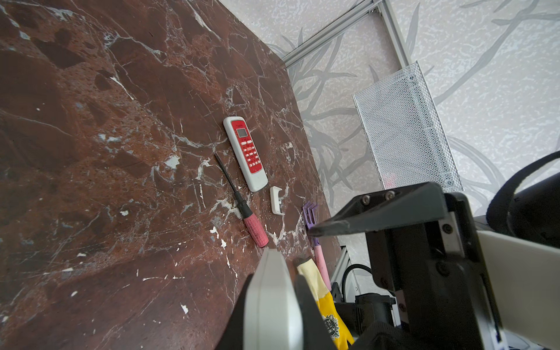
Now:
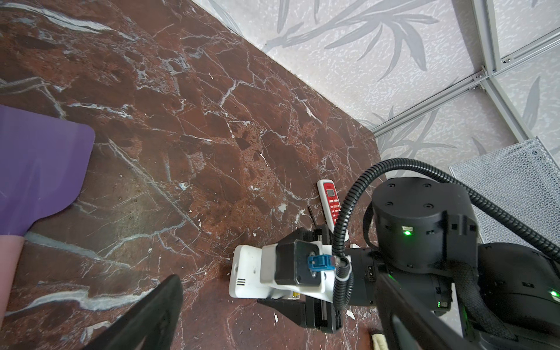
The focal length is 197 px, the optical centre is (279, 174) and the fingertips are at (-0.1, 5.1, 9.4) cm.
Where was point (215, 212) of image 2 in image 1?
[7, 196]
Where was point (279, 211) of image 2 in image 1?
[167, 168]
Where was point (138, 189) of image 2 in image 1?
out of view
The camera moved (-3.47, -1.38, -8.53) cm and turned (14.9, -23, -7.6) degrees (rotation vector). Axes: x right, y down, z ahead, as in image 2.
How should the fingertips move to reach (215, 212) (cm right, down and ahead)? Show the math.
Same point in image 1: (7, 196)
Lens distortion: small
Corrected for the turn = (7, 196) rotated by (-14.9, 23, 7.6) degrees = (152, 213)
Disparity in x = 152 − 215 = -63 px
Pixels from centre = 152 − 279 = -127 px
Depth = (focal length × move right − pixels from centre × move ahead) ÷ disparity = (197 × (-3.47) − (-127) × (-8.53)) ÷ (-63) = (-683.59 − 1083.31) ÷ (-63) = -1766.9 ÷ (-63) = 28.0 cm
Right of the camera ≈ -9.1 cm
Down from the camera ≈ 5.1 cm
From the fingertips = (right, down, depth) − fingertips = (-9.1, 5.1, 28.0) − (-0.1, 5.1, 9.4) = (-9.0, 0.0, 18.6) cm
Between the fingers? no
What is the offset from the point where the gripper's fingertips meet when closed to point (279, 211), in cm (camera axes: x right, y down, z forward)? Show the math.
Same point in image 1: (167, 168)
Lens distortion: small
Corrected for the turn = (167, 168) rotated by (-14.9, 23, 7.6) degrees = (254, 210)
Disparity in x = 254 − 279 = -25 px
Pixels from centre = 254 − 279 = -25 px
Depth = (focal length × move right − pixels from centre × move ahead) ÷ disparity = (197 × (-3.47) − (-25) × (-8.53)) ÷ (-25) = (-683.59 − 213.25) ÷ (-25) = -896.84 ÷ (-25) = 35.9 cm
Right of the camera ≈ 0.0 cm
Down from the camera ≈ 6.3 cm
From the fingertips = (right, down, depth) − fingertips = (0.0, 6.3, 35.9) − (-0.1, 5.1, 9.4) = (0.1, 1.2, 26.5) cm
Between the fingers? no
